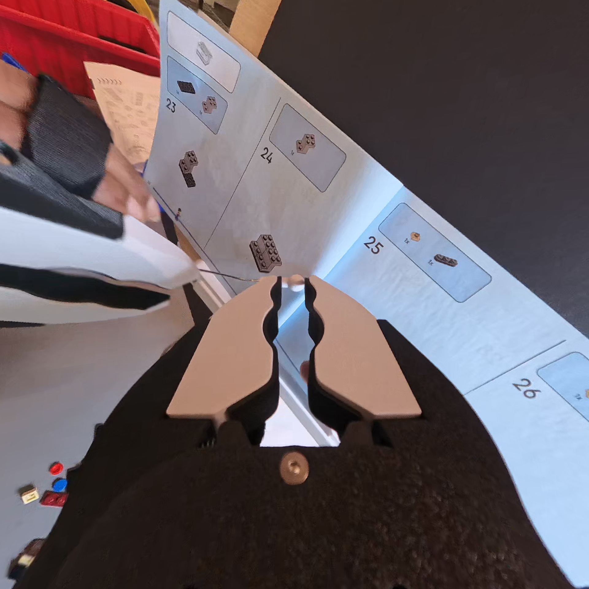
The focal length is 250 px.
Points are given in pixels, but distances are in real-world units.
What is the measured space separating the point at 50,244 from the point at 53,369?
0.25 metres

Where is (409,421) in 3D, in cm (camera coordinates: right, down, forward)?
(2.9, 3.2, 6.2)

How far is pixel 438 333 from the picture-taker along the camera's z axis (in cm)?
12.2

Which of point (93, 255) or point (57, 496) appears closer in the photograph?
point (93, 255)

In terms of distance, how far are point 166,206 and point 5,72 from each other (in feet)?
0.42

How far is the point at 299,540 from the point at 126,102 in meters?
0.60

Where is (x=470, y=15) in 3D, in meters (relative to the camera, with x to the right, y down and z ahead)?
(0.068, -0.108, 0.096)

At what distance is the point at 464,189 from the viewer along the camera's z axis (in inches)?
4.20

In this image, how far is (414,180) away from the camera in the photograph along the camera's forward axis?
11.5cm

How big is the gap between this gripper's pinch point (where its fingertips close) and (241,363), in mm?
75

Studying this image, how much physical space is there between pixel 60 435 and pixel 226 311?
0.26 meters

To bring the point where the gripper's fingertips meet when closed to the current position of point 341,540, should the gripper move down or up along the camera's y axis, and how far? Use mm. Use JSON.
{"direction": "down", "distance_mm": 49}

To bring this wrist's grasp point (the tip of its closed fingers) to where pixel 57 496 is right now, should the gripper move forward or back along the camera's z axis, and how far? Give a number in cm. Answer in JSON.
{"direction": "forward", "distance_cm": 5.8}

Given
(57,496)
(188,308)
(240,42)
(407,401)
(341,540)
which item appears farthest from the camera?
(188,308)

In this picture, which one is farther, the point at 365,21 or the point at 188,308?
the point at 188,308

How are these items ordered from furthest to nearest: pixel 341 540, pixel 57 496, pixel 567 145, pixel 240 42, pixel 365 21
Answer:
pixel 57 496 > pixel 240 42 > pixel 365 21 > pixel 567 145 > pixel 341 540

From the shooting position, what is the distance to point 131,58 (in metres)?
0.47

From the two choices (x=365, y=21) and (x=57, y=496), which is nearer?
(x=365, y=21)

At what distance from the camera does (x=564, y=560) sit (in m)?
0.12

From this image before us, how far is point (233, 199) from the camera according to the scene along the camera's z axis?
16.2 centimetres

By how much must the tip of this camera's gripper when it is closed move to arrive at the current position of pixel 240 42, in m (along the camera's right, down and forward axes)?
(-0.031, -0.140, 0.001)

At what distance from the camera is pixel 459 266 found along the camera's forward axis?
11.3 cm

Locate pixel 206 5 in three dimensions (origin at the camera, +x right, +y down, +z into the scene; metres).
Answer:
(-1.467, -4.838, 4.140)

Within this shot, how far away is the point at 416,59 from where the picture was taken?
106 millimetres

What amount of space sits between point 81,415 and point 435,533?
1.024 feet

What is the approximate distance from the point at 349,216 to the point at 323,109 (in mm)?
57

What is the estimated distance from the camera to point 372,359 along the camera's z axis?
7.8 centimetres
